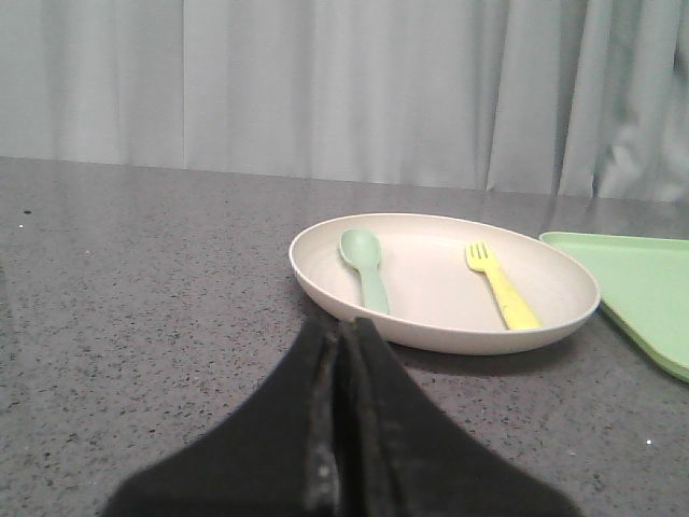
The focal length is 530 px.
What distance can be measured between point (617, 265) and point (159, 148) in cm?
60.7

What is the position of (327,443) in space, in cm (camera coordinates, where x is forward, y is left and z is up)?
(7.2, 0.2, -2.8)

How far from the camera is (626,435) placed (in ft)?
0.874

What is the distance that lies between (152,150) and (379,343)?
2.408 feet

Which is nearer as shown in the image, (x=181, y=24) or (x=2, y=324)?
(x=2, y=324)

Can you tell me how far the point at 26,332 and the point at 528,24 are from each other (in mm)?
670

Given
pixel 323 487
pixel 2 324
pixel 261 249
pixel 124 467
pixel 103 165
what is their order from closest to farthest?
pixel 323 487
pixel 124 467
pixel 2 324
pixel 261 249
pixel 103 165

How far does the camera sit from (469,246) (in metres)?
0.485

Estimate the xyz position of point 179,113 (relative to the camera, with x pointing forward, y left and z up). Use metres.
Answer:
(0.750, 0.235, 0.171)

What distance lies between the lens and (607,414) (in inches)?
11.14

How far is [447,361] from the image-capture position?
324 mm

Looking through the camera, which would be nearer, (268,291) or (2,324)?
(2,324)

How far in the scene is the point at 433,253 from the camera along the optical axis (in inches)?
18.90

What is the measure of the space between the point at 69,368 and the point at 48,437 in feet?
0.186

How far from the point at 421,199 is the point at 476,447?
644 millimetres

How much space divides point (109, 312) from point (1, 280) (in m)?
0.101

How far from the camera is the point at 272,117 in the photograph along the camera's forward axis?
753 mm

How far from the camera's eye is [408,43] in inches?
28.39

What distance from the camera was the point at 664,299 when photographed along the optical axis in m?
0.430

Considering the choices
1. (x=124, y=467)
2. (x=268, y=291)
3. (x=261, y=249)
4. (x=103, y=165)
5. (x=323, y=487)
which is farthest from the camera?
(x=103, y=165)

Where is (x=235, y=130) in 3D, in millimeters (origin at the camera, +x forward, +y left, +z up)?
(758, 158, 149)

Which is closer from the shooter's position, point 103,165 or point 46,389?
point 46,389

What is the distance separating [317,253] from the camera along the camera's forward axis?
43.1cm
